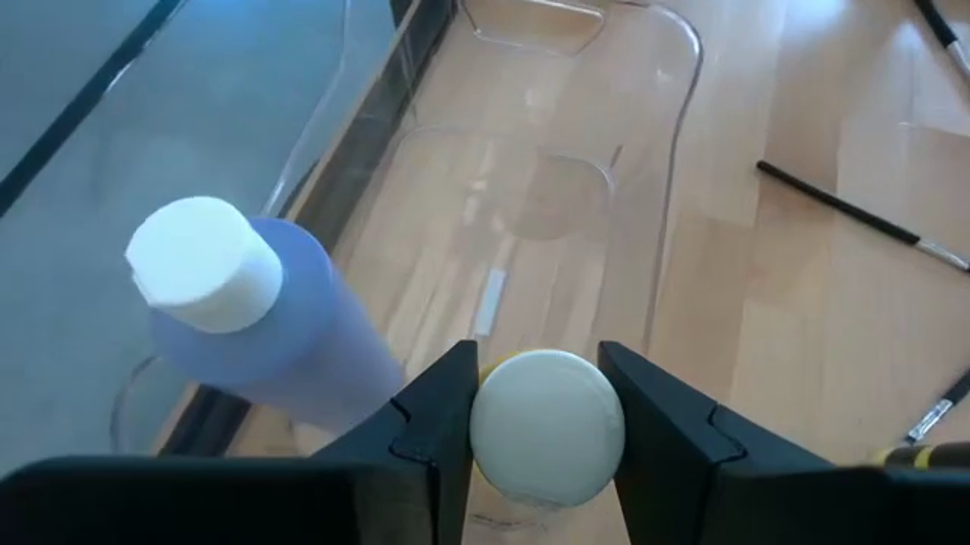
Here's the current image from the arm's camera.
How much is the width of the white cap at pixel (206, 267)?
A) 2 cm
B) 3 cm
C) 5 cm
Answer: B
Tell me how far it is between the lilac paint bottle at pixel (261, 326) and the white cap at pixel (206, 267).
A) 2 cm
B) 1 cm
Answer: A
